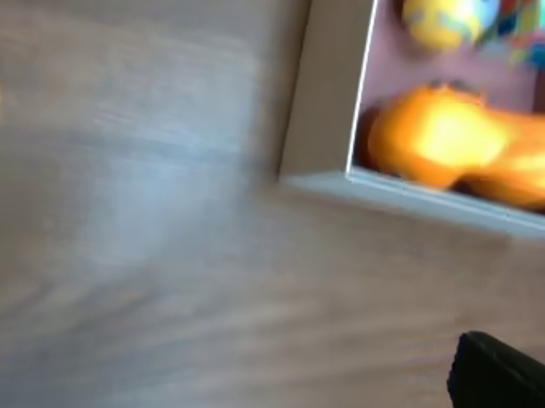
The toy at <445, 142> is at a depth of 30.1 cm.
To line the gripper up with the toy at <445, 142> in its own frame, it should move 14.3 cm right and 5.0 cm down.
